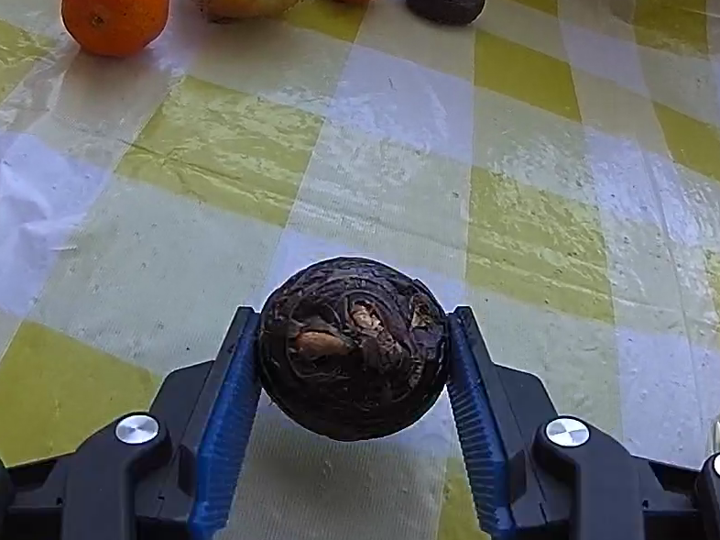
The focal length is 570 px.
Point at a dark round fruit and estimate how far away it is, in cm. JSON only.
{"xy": [352, 336], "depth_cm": 10.5}
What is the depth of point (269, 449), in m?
0.123
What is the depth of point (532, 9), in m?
0.332
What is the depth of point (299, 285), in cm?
11.6
